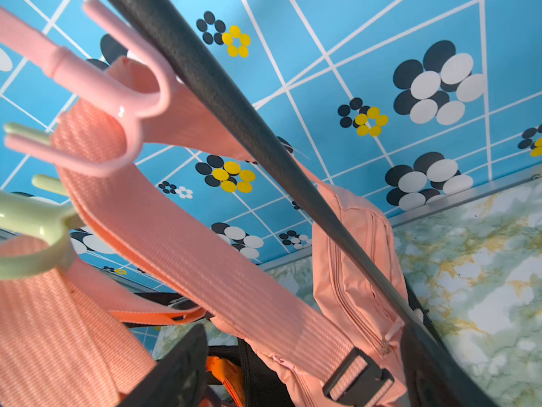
Prompt: how much deeper in the frame is the spot at pixel (518, 6) than the spot at pixel (200, 349)
Answer in centimetres. Number only.
Response: 16.7

Prompt: Which is nearer to us in this shot, the spot at pixel (135, 377) or the spot at pixel (41, 18)?
Response: spot at pixel (135, 377)

Prompt: Need depth of the spot at pixel (5, 61) from the camera. Answer in centimetres. Number only.
Response: 41.8

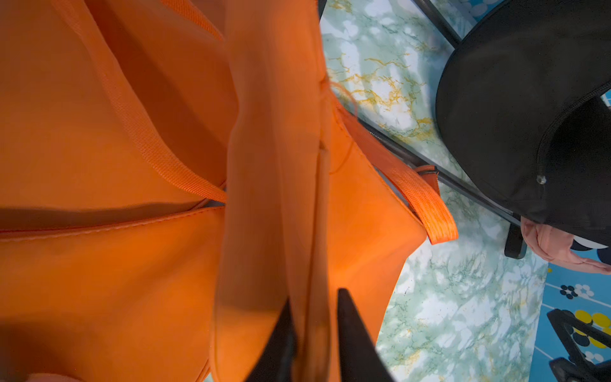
Prompt: Which is nearer to us in this shot, the spot at pixel (134, 303) or the spot at pixel (461, 61)?
Response: spot at pixel (134, 303)

Prompt: Need depth of the spot at pixel (568, 124) from the camera. Answer in centimetres. Number only.
Response: 25.9

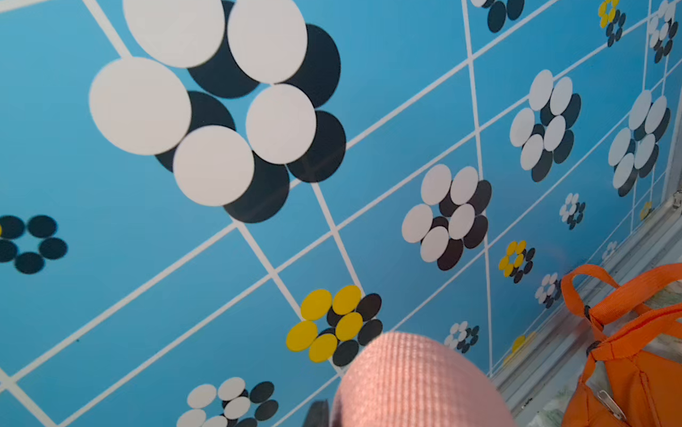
Prompt: Which is nearer to us in this shot, the spot at pixel (303, 100) or the spot at pixel (234, 383)?
Response: spot at pixel (303, 100)

Prompt: Need depth of the spot at pixel (49, 54) from the camera. Answer in centimetres. Number only.
Response: 16.9

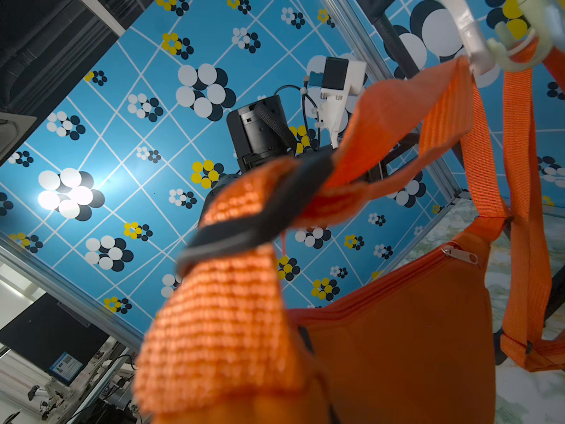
Prompt: Which is nearer to us in this shot, the spot at pixel (357, 247) or the spot at pixel (210, 132)?
Response: spot at pixel (210, 132)

Prompt: Need depth of the spot at pixel (269, 110) from the camera. Answer in centimetres. Number only.
Response: 28.0

